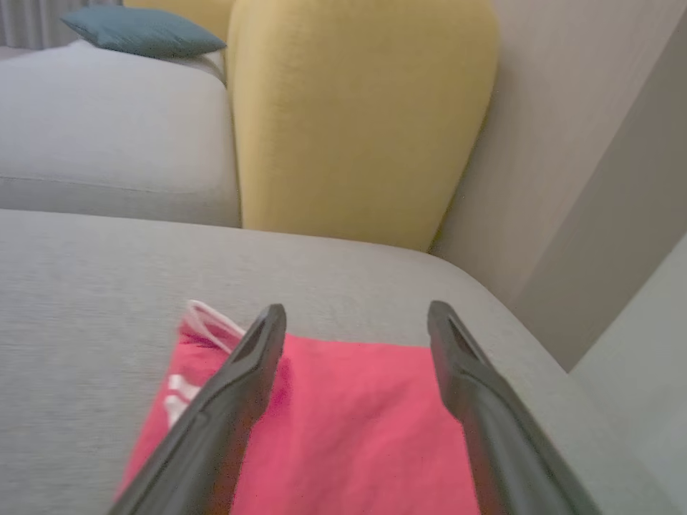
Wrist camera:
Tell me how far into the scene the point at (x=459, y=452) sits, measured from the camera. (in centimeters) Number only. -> 16.4
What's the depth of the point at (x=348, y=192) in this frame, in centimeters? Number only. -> 49.2
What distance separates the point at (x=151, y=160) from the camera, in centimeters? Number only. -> 53.0
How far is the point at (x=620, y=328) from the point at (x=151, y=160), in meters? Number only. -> 0.766
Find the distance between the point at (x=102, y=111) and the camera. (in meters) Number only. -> 0.623
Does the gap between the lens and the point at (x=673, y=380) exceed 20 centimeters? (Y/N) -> Y.
